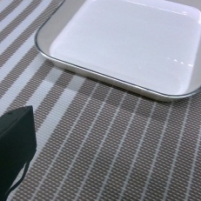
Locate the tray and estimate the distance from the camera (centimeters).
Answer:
(129, 38), 19.0 centimeters

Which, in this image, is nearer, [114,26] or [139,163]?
[139,163]

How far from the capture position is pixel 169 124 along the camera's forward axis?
14.4 centimetres

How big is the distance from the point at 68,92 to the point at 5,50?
0.084 metres

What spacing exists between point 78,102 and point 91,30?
8.5cm

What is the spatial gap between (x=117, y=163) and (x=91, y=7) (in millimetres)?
176

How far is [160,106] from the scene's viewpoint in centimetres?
15.2

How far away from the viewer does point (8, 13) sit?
220 mm

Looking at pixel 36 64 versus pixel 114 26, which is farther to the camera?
pixel 114 26

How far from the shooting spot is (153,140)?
5.43 inches

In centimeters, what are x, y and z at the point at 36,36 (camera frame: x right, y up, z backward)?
(-5.7, 5.7, -16.9)

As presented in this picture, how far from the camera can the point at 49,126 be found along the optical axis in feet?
0.479

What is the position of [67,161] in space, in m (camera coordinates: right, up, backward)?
(-0.023, -0.042, -0.132)

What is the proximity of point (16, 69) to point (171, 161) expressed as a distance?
152 mm

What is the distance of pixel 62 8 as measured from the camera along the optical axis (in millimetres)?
193

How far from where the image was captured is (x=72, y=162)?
13.2cm

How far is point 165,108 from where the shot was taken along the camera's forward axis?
0.496 ft
